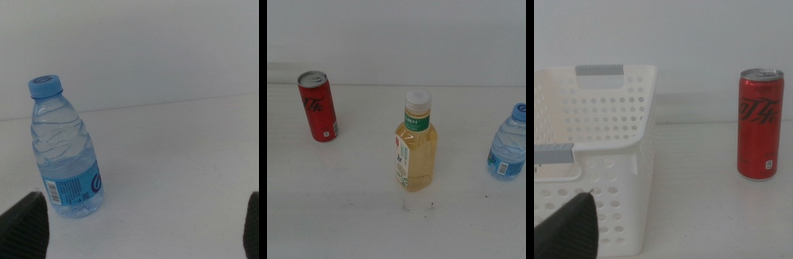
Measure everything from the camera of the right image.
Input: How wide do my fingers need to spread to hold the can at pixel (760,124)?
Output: 0.052 m
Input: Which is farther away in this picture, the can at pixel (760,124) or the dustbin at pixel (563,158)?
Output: The can
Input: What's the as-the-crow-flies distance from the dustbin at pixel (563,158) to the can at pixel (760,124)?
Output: 0.237 m
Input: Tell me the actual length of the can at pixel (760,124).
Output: 0.148 m
